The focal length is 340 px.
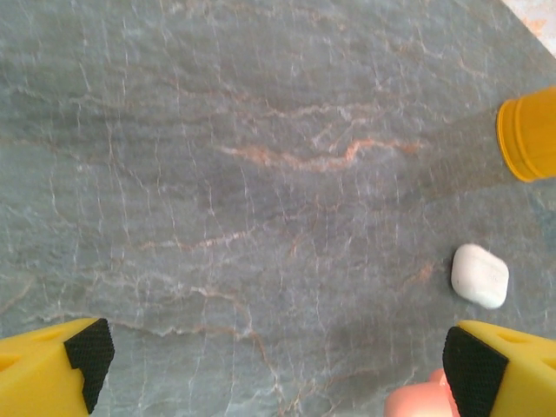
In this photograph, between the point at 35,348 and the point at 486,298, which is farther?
the point at 486,298

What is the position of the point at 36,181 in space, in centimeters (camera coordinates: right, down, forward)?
(-10.4, -1.2, 14.8)

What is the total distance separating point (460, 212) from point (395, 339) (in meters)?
0.133

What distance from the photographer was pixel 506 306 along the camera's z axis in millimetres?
320

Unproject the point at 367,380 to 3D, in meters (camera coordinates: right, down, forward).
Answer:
(0.063, 0.114, 0.226)

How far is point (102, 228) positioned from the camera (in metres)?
0.159

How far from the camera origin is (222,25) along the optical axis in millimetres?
205

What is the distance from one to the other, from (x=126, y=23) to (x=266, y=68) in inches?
3.26

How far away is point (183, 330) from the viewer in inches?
6.74

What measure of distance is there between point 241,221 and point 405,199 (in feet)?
0.465

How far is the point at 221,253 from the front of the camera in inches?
7.33

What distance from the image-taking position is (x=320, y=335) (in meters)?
0.211

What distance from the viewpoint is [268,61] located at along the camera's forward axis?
0.717 feet

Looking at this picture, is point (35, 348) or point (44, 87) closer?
point (35, 348)

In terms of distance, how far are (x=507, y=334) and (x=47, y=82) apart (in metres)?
0.196

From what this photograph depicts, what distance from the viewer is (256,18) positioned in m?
0.218

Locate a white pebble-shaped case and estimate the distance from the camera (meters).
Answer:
(479, 275), 0.271 meters

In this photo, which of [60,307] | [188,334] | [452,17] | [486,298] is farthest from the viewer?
[452,17]

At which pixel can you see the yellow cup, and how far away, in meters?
(530, 135), 0.327 meters
